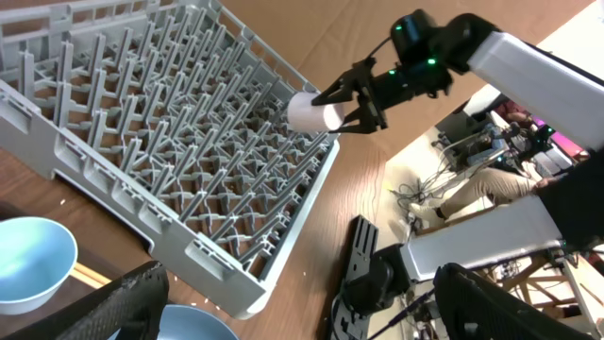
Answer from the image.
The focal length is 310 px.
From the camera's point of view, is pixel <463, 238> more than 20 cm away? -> yes
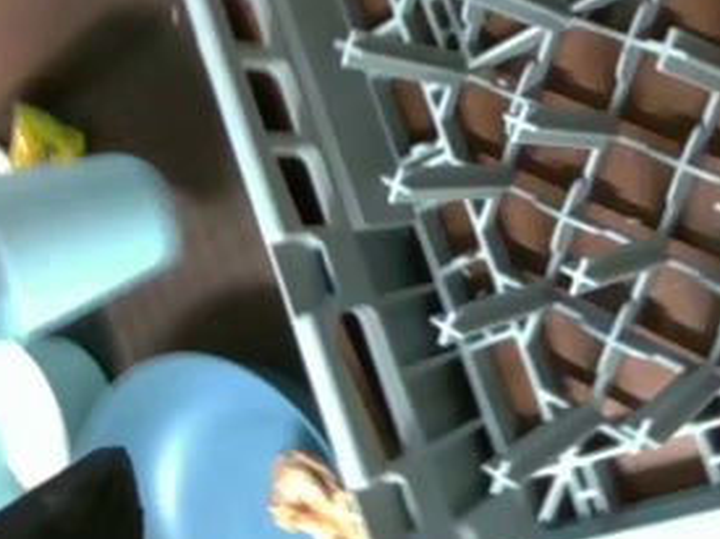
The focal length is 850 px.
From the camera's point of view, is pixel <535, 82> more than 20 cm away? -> yes
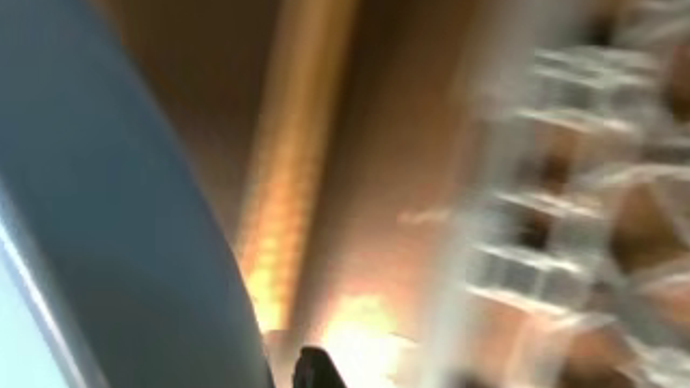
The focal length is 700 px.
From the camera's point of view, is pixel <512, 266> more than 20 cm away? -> yes
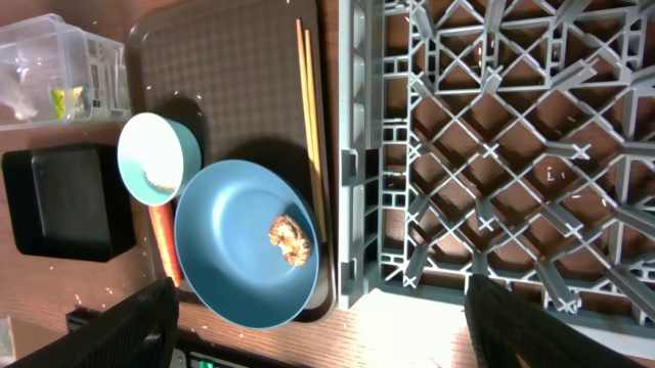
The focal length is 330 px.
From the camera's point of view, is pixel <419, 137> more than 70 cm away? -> no
